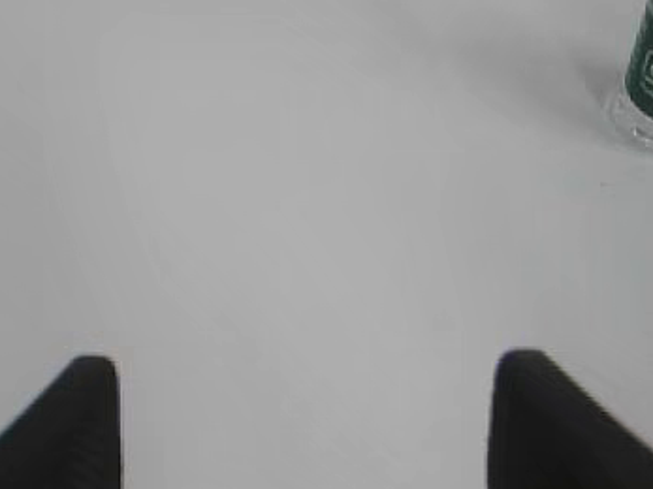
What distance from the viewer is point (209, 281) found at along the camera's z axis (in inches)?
17.58

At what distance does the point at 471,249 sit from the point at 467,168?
0.172 ft

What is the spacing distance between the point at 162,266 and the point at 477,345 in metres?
0.153

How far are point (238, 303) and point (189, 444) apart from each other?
0.071 m

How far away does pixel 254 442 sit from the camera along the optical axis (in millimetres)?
398

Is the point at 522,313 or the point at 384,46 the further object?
the point at 384,46

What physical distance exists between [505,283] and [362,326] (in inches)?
2.81

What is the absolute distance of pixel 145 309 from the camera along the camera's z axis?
0.438 m

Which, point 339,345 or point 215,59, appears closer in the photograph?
point 339,345

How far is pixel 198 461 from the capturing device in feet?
1.292

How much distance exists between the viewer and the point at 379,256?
1.488 ft

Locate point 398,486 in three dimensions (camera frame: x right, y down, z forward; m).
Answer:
(0.028, 0.096, 0.386)

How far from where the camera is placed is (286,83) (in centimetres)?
52.7

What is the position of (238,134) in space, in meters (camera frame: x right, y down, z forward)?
(-0.049, -0.061, 0.505)

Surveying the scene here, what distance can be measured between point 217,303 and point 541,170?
0.181 meters

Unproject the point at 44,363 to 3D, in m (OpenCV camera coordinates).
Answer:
(-0.128, 0.054, 0.423)

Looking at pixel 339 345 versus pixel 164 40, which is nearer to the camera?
pixel 339 345

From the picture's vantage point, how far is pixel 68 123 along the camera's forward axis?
514 millimetres

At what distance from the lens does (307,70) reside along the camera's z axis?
1.753 ft

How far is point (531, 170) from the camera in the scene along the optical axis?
1.589 feet

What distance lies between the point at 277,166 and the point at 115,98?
110 millimetres
